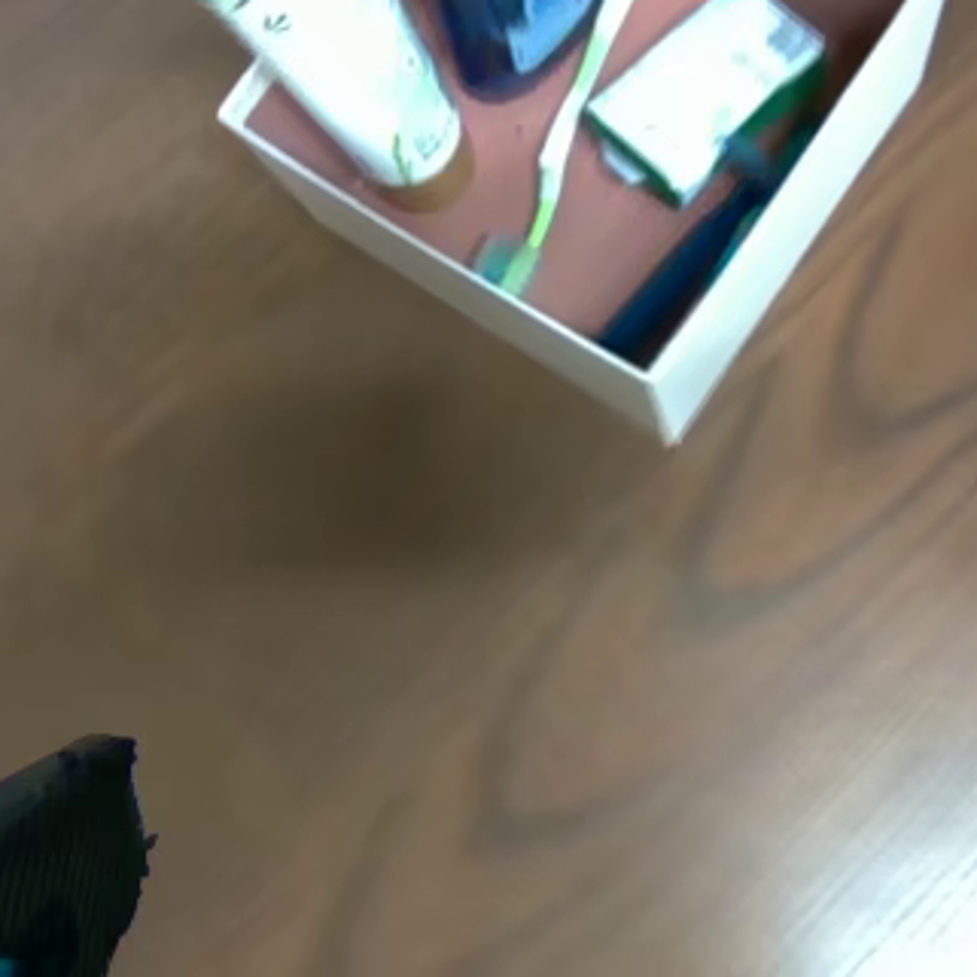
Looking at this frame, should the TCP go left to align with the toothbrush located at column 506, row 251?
Yes
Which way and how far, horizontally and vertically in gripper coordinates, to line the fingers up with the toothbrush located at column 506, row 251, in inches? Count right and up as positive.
-1.4, -1.8
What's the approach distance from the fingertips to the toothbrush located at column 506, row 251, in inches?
13.5
